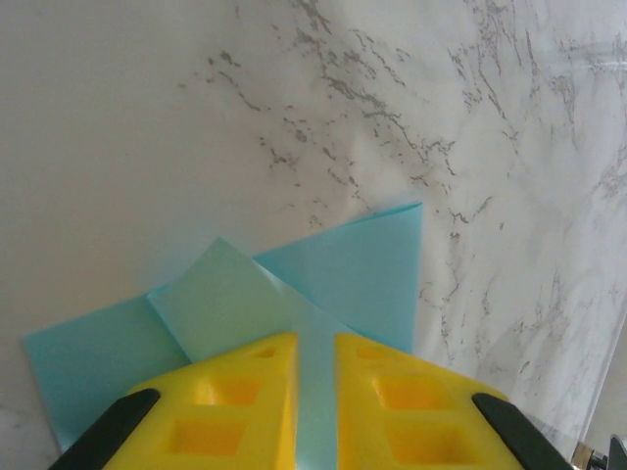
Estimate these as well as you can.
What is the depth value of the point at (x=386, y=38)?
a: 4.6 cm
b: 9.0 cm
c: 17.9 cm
b
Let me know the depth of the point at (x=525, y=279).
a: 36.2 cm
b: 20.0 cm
b
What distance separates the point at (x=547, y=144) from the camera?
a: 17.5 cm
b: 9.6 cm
a
